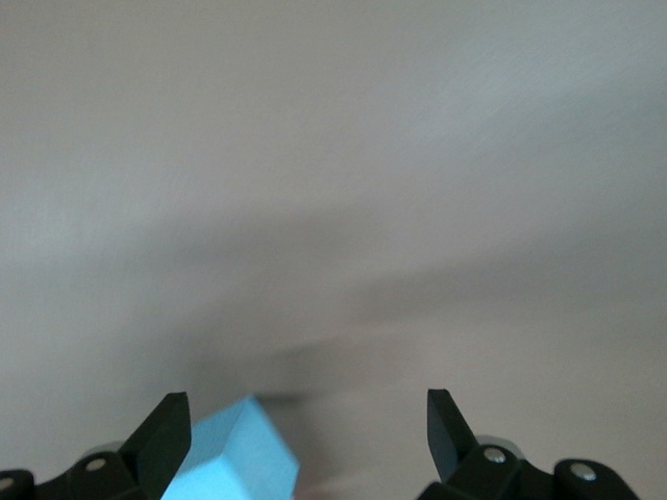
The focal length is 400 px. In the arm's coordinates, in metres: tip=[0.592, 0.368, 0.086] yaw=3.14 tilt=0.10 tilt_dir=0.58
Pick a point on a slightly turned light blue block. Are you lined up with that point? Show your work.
Slightly turned light blue block: pixel (240, 458)
Where the gripper would land: (328, 323)
Gap right in the picture ≈ -0.048 m
Gap up in the picture ≈ -0.066 m
Picture right, in the arm's axes = (cos(yaw), sin(yaw)) = (cos(3.14), sin(3.14)) = (-1.000, 0.002)
Picture up, in the arm's axes = (-sin(yaw), cos(yaw)) = (-0.002, -1.000)
Move = gap right × picture right + gap up × picture up = -0.048 × (-1.000, 0.002) + (-0.066) × (-0.002, -1.000) = (0.048, 0.066) m
Target = tip + move = (0.592, 0.368) + (0.048, 0.066) = (0.640, 0.434) m
Length of the move = √(0.048² + 0.066²) = 0.082 m
Lined up (within 0.02 m)? 0.082 ≥ 0.02, so no
